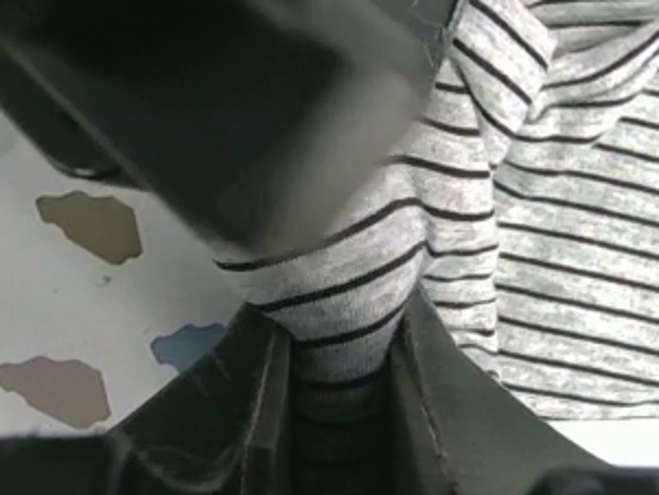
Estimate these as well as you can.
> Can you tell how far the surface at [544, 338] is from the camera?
The depth is 6.4 inches.
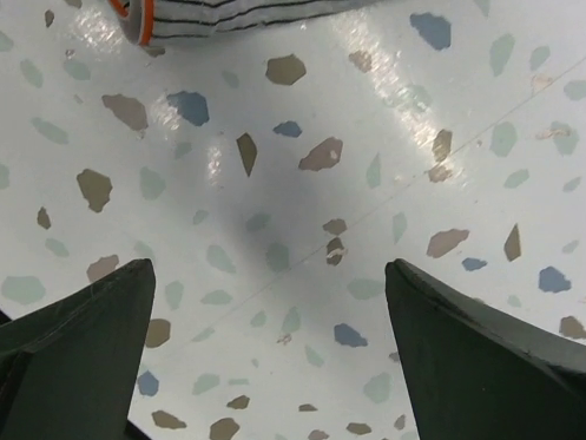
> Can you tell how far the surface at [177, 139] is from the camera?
The depth is 7.7 inches.
